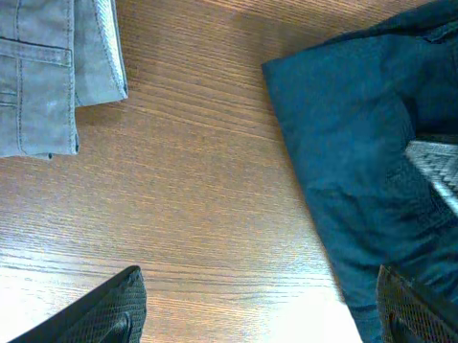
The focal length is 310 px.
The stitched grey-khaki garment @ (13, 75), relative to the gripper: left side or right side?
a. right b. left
b.
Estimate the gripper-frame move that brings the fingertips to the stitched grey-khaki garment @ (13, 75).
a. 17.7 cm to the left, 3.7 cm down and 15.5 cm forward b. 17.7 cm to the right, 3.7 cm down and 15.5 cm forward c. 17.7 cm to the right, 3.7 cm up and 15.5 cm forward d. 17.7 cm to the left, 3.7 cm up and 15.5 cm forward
d.
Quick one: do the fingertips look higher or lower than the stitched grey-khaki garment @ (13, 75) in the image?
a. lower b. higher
a.
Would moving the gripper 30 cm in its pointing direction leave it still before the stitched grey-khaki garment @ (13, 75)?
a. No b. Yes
a.
